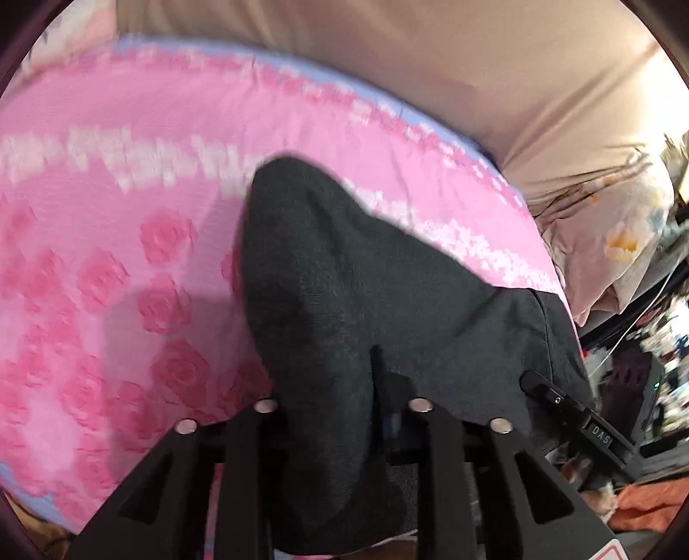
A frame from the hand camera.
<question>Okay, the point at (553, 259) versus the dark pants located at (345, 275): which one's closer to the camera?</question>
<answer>the dark pants located at (345, 275)</answer>
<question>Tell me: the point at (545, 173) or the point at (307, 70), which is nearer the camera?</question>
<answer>the point at (307, 70)</answer>
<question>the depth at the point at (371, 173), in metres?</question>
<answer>approximately 0.266 meters</answer>
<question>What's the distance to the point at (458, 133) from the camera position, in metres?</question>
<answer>approximately 0.547 meters</answer>
